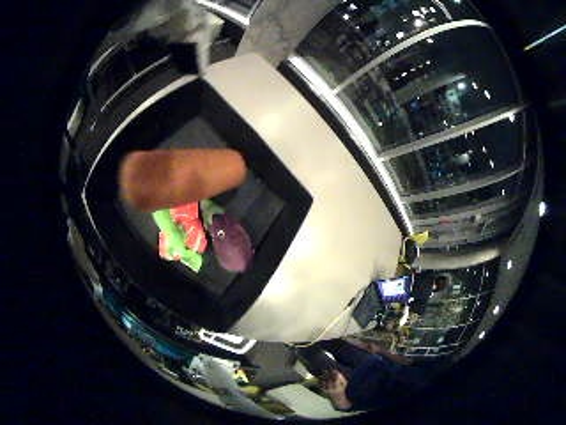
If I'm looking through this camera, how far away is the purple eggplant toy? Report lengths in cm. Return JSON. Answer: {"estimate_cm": 22.8}
